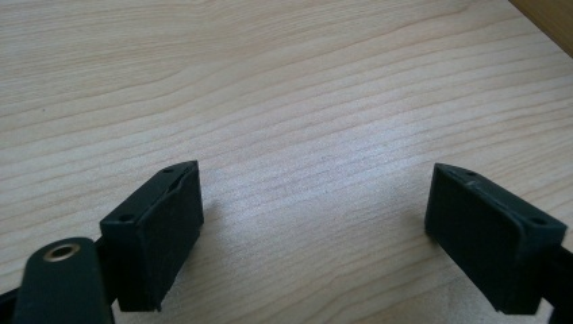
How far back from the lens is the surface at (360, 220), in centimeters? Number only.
10.5
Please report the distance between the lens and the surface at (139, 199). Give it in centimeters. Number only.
6.7
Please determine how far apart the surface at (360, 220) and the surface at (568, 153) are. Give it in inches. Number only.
3.6
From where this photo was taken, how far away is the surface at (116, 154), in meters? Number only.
0.117
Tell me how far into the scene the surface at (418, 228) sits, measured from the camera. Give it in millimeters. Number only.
103
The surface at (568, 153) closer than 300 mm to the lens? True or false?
True
